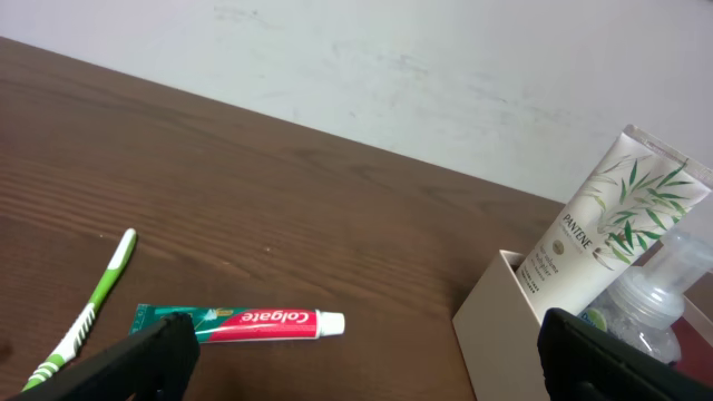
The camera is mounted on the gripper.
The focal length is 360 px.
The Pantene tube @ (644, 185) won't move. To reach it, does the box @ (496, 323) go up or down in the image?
up
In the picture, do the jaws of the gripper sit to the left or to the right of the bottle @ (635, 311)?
left
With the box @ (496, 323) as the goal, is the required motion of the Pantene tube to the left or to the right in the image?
left
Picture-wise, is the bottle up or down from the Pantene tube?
down
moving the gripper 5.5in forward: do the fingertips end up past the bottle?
yes
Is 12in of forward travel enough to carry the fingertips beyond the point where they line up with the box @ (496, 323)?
yes
